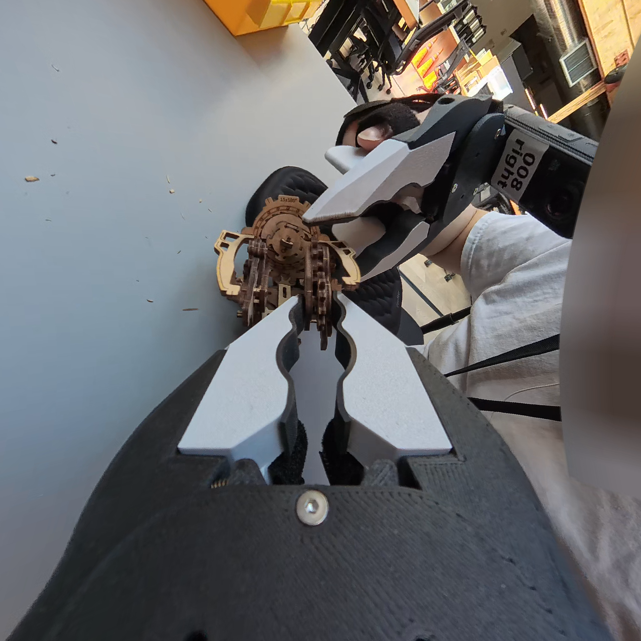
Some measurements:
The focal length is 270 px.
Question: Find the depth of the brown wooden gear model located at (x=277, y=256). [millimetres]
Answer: 151 millimetres

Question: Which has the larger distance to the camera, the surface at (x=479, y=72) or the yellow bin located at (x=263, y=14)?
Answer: The surface at (x=479, y=72)

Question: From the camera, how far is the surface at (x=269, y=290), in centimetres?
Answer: 15.2 centimetres

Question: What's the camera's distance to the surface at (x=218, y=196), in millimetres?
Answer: 195 millimetres

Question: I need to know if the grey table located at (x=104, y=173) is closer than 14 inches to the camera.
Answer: Yes

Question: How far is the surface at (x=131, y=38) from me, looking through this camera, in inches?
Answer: 7.5 inches

